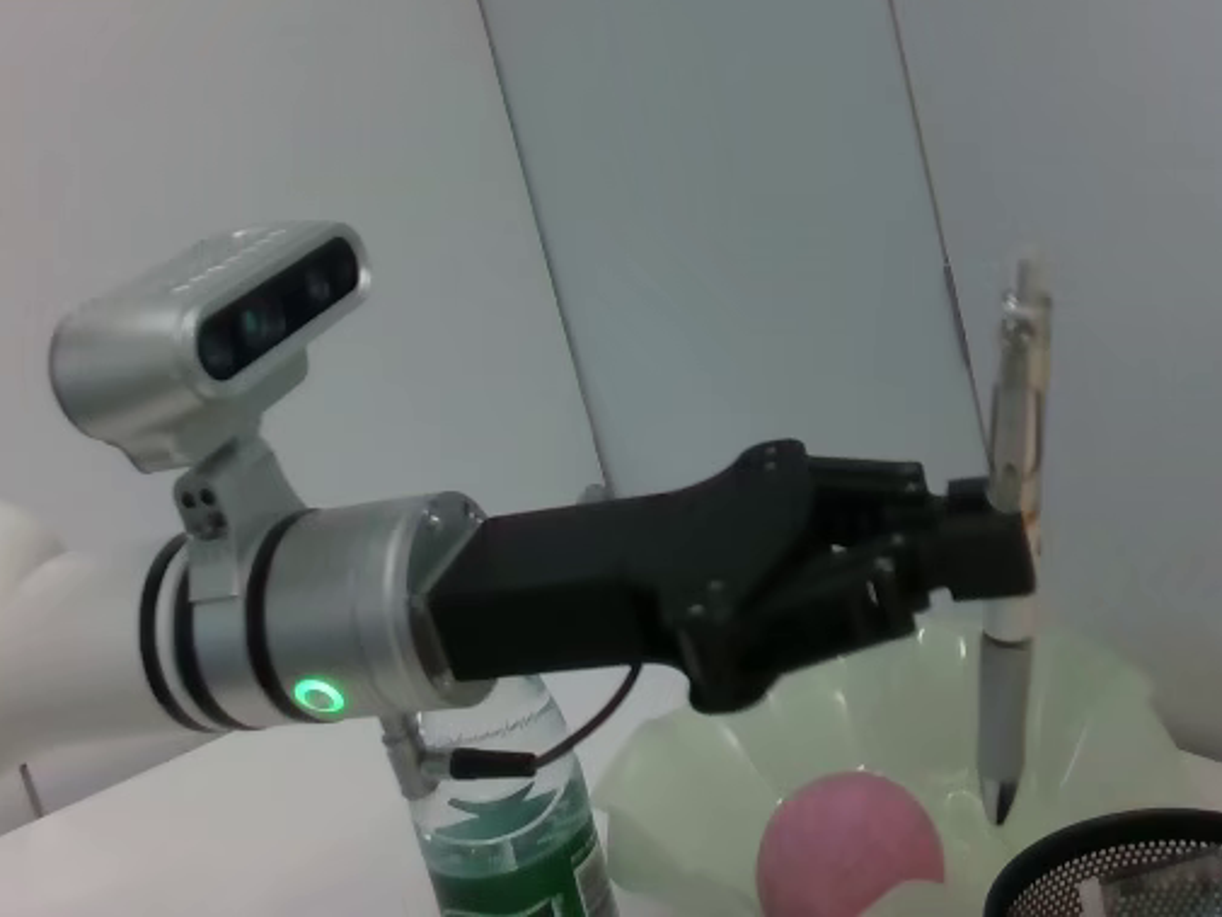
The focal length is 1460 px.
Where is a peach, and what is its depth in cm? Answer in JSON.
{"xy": [850, 843], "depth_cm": 50.6}
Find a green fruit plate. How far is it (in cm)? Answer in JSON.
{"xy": [1104, 727], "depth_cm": 56.4}
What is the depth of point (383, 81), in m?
0.946
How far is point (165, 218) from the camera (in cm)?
87.9
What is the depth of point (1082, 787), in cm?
56.4
